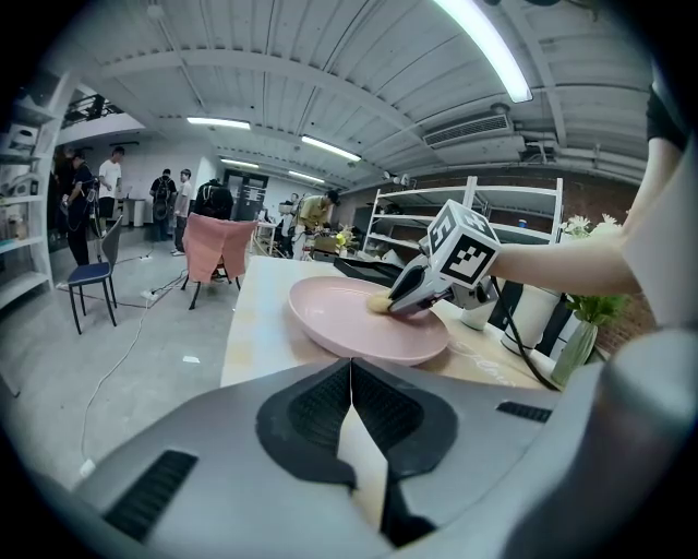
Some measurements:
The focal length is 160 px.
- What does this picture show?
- A fisheye view from a gripper shows a table in a large workshop-like room, where a second gripper with a marker cube holds a small tan item against a pink plate while several people stand in the background.
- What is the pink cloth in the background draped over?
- It is draped over the back of a chair.
- Between the spot at pixel (x=389, y=127) and the sponge near (x=381, y=304), how far is it?
- roughly 326 cm
- What distance is the spot at pixel (x=414, y=225) from the camera at?
- About 296 cm from the camera.
